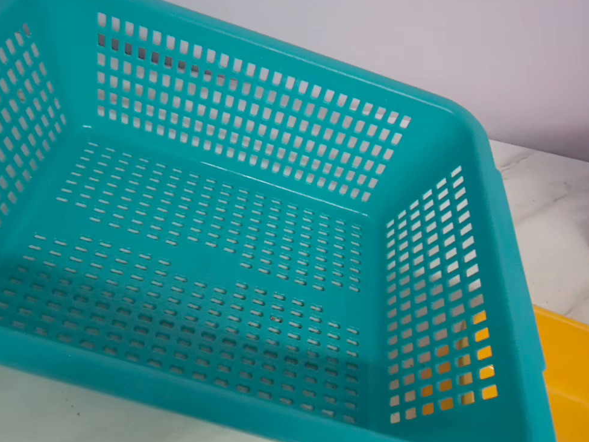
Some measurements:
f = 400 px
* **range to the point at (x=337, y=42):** 0.469 m
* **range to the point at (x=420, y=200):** 0.347 m
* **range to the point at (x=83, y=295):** 0.261 m
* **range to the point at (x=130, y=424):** 0.226 m
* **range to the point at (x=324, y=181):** 0.375 m
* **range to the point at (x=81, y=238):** 0.286 m
